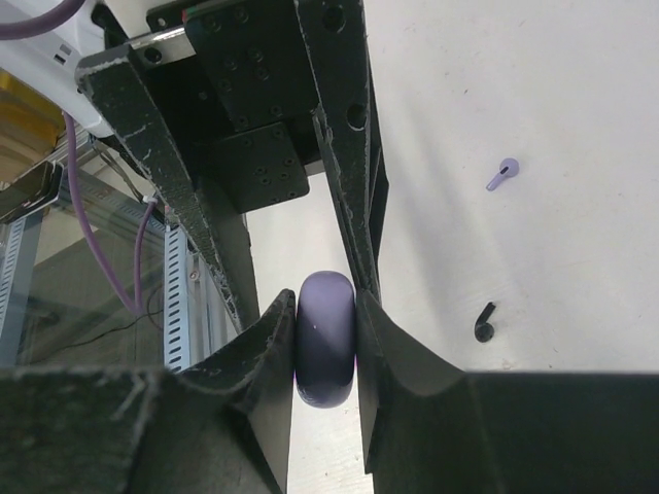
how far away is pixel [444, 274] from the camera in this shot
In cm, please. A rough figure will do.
34 centimetres or so.
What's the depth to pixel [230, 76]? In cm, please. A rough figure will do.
About 15 centimetres.
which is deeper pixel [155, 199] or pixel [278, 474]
Probably pixel [155, 199].
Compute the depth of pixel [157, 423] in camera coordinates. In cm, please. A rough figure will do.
The depth is 3 centimetres.
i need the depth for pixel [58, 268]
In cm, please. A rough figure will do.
Maybe 70 centimetres.
